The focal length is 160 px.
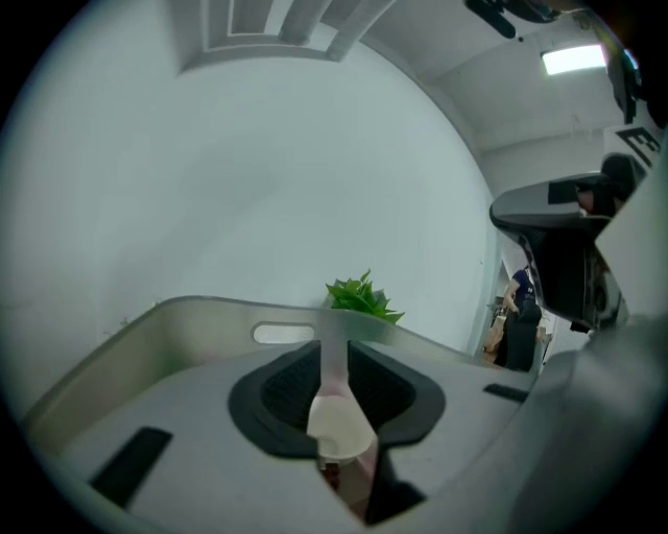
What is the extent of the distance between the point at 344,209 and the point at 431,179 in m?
0.594

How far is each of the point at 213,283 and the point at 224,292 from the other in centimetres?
3.5

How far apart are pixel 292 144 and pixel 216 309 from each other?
45.1cm

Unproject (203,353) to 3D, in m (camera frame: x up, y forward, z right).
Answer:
(-0.091, 0.123, -0.139)

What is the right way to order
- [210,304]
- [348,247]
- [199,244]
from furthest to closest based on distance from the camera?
[348,247] > [199,244] > [210,304]

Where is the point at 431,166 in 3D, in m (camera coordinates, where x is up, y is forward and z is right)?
(0.543, 0.685, 0.519)

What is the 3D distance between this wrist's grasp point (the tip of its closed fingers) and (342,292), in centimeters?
28.3

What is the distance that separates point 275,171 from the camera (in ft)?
1.170

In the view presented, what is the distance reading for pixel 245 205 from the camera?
1.097ft

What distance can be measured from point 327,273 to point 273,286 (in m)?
0.151

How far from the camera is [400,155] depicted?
0.564 metres

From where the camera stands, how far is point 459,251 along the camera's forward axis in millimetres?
888

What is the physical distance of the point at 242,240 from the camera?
339 mm

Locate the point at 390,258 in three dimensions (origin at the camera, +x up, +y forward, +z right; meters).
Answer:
(0.031, 0.565, 0.206)

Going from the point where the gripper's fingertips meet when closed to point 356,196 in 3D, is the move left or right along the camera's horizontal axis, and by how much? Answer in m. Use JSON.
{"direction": "right", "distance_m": 0.059}

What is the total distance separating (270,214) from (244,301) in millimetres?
271

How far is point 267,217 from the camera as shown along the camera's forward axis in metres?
0.362

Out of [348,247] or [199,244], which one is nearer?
[199,244]

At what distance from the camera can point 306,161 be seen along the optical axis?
391 mm

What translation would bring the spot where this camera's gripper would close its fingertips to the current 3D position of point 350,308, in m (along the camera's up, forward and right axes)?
(-0.053, 0.278, 0.029)

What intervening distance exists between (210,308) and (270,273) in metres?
0.245

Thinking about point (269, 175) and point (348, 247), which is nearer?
point (269, 175)

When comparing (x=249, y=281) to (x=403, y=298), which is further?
(x=403, y=298)

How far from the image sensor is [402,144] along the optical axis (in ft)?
1.874

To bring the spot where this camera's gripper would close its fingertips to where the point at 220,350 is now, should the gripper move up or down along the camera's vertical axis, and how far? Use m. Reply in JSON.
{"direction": "down", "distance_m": 0.041}

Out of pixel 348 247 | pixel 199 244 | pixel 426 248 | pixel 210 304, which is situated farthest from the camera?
pixel 426 248

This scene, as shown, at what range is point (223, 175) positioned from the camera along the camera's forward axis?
0.300 meters
